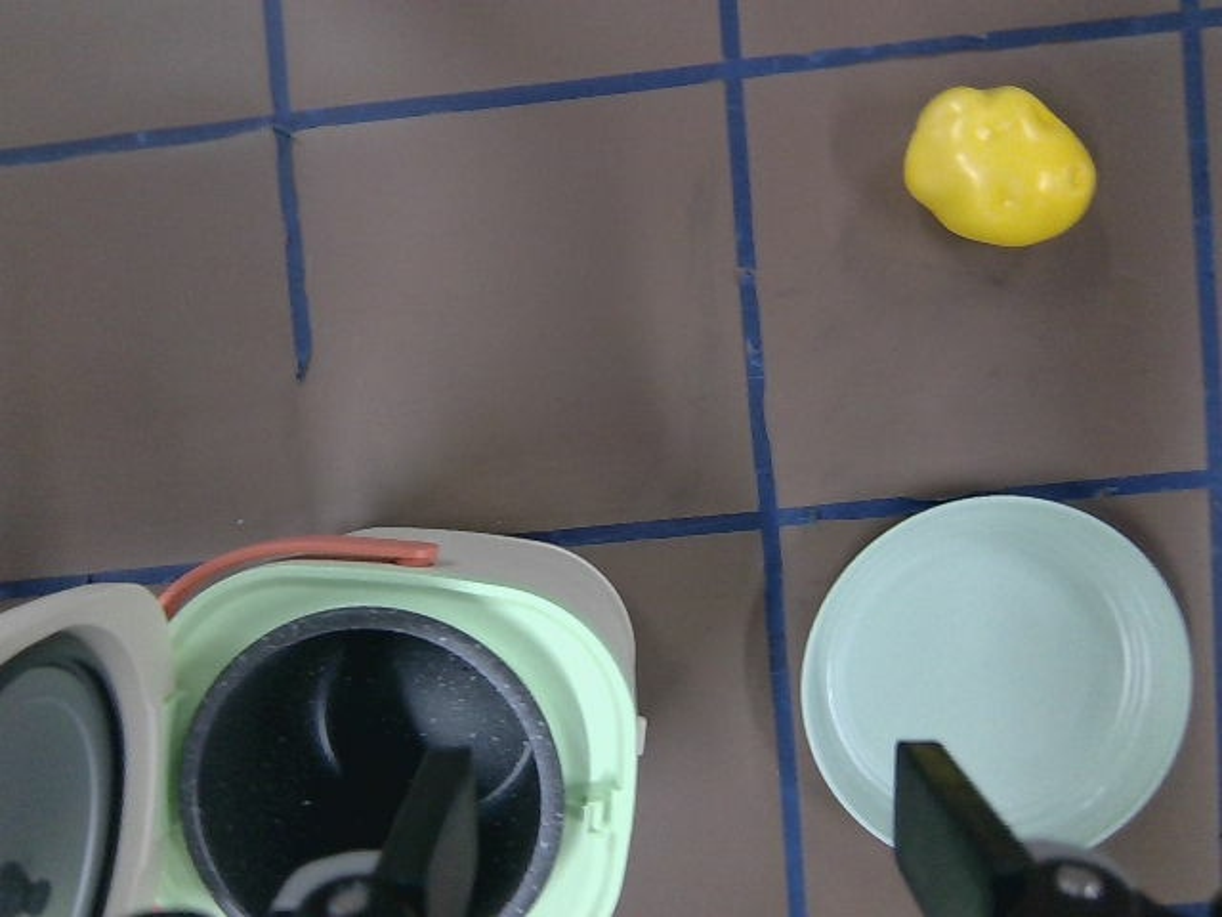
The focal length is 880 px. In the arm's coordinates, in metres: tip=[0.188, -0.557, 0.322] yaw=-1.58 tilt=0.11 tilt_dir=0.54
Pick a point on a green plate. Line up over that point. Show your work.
Green plate: at (1003, 629)
Going straight down, the gripper lands at: (673, 563)
Error right in the image: about 0.174 m
Error up in the image: about -0.036 m
Image right, in the arm's axes = (cos(yaw), sin(yaw)) = (cos(-1.58), sin(-1.58)) = (-0.009, -1.000)
Image up, in the arm's axes = (-sin(yaw), cos(yaw)) = (1.000, -0.009)
Move = error right * image right + error up * image up = 0.174 * (-0.009, -1.000) + (-0.036) * (1.000, -0.009) = (-0.038, -0.174) m
New position = tip + move = (0.188, -0.557) + (-0.038, -0.174) = (0.150, -0.731) m
Distance to move = sqrt((-0.038)^2 + (-0.174)^2) = 0.178 m
Lined up already (within 0.02 m)? 0.178 >= 0.02, so no
